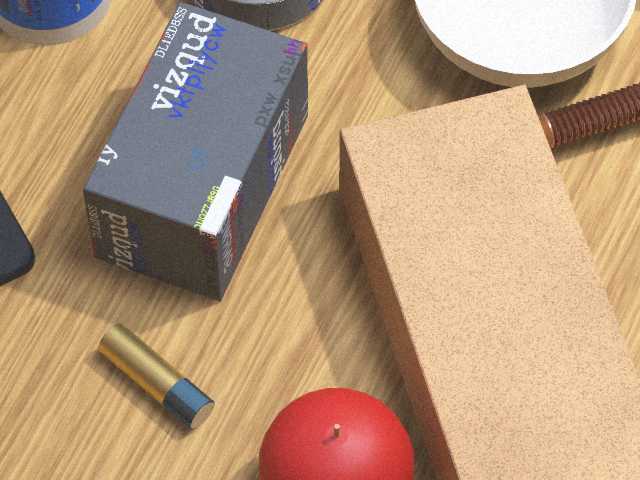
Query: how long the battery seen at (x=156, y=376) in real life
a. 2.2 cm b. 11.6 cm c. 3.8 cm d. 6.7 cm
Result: d
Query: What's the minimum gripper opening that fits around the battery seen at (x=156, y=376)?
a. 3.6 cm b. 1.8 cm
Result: b
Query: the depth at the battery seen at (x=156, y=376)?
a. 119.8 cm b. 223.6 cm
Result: a
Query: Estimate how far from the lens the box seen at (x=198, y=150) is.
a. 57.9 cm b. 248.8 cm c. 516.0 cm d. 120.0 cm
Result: d
